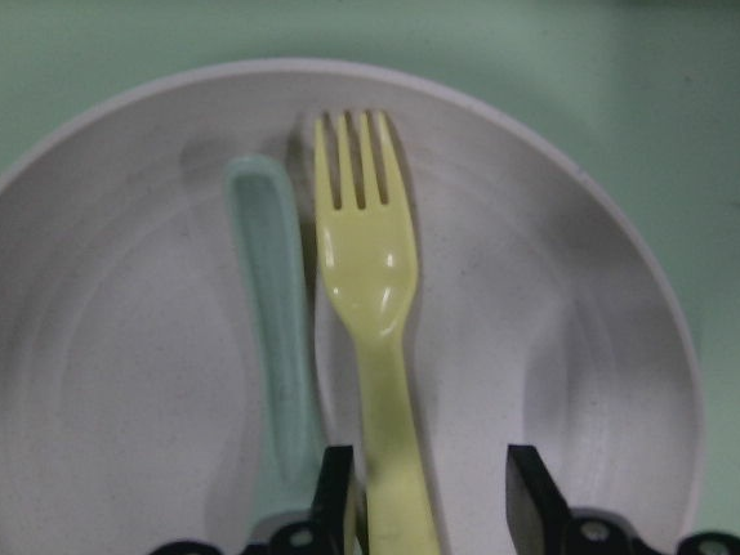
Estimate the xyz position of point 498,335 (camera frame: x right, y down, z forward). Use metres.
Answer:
(0.036, 0.016, 0.167)

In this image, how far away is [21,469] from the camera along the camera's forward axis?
0.166 metres

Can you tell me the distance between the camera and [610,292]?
15.4 centimetres

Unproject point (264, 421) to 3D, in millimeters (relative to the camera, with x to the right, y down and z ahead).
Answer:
(-29, 41, 170)

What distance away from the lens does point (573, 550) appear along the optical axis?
0.349 feet

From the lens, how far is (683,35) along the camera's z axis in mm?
157

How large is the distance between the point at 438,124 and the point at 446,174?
0.050 feet

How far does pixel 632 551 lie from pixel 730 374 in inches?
3.62

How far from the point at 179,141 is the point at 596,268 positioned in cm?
10.9

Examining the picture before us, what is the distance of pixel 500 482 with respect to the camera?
17.7 centimetres

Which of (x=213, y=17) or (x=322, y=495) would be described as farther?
(x=213, y=17)

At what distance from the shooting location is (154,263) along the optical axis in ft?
0.532

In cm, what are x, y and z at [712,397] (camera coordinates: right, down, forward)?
(10.1, 3.6, 17.5)

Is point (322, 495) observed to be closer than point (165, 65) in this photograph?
Yes

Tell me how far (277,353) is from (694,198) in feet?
0.402

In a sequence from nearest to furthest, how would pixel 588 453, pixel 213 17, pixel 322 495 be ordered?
pixel 322 495 < pixel 213 17 < pixel 588 453

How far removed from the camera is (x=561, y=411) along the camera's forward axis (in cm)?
17.2

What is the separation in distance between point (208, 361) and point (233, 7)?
0.095 metres

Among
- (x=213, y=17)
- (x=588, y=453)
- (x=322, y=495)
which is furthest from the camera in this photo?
(x=588, y=453)

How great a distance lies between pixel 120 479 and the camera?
0.567ft

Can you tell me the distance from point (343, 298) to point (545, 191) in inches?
2.26

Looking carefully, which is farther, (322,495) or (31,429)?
(31,429)

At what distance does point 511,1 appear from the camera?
15.5cm
